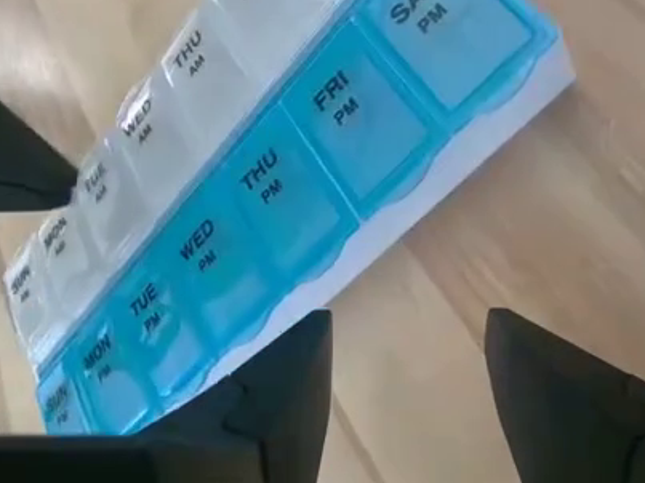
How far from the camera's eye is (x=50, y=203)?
0.120 m

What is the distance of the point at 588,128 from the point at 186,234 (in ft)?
0.336

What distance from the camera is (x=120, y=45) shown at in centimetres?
22.9

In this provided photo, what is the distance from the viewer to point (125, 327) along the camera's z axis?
0.149 m

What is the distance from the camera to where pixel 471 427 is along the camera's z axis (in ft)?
0.409

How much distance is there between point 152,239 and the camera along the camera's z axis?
146 mm

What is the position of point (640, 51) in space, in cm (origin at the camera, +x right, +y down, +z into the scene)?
(7.1, -4.2, 11.0)

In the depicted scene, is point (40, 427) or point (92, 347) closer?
point (92, 347)

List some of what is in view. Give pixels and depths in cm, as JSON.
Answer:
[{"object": "pill organiser", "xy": [280, 175], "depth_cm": 12.4}]

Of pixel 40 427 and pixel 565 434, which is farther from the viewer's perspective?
pixel 40 427

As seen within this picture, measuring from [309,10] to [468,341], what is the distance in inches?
3.48

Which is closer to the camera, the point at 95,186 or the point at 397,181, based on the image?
the point at 397,181

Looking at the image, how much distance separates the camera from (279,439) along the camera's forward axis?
6.4cm

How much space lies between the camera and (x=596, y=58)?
0.115 metres

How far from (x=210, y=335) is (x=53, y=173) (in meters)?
0.051

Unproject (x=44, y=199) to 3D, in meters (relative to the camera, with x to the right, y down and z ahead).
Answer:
(-0.061, -0.009, 0.118)

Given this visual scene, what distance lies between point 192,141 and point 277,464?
98mm

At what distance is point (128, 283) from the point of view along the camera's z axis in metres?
0.150
